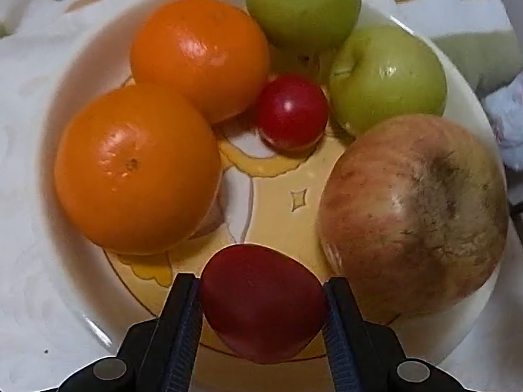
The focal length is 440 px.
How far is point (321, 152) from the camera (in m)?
0.202
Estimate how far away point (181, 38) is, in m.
0.161
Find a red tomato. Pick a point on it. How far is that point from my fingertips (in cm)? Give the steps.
Where the fingertips would meet: pixel (262, 290), depth ≈ 13.1 cm
Red tomato: pixel (264, 310), depth ≈ 10.3 cm
Forward = object depth - fingertip depth = 10.3 - 13.1 = -2.8 cm
Right of the fingertips ≈ 0.0 cm
Down from the fingertips ≈ -0.2 cm
Total distance = √(forward² + right² + down²) = √((-2.8)² + 0.0² + (-0.2)²) = 2.8 cm
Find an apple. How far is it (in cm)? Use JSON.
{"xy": [413, 214], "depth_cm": 12.6}
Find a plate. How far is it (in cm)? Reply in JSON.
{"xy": [62, 99], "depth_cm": 16.2}
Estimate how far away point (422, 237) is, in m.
0.125
